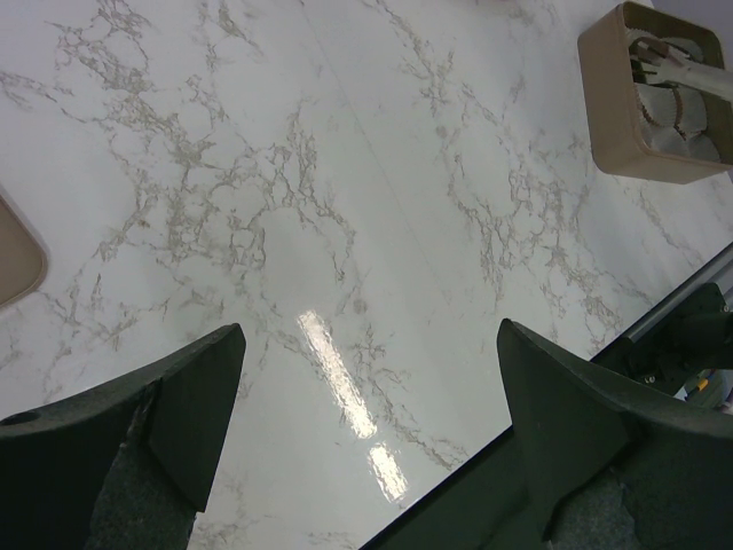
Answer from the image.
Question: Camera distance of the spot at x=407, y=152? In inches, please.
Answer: around 16.6 inches

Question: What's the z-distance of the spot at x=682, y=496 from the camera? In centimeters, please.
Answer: around 6.1 centimeters

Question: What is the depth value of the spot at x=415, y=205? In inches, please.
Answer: around 16.4 inches

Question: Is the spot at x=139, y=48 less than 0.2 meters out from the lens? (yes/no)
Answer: no

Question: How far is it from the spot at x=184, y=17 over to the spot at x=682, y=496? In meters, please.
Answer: around 0.427 meters

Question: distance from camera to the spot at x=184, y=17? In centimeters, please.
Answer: around 35.7 centimeters

